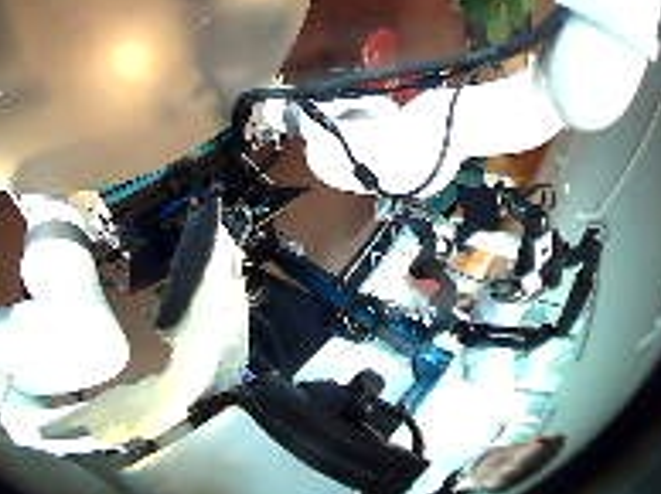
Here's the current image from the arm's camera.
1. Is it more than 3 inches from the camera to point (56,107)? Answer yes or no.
yes
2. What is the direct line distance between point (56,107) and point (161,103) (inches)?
5.9
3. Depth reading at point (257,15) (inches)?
11.5
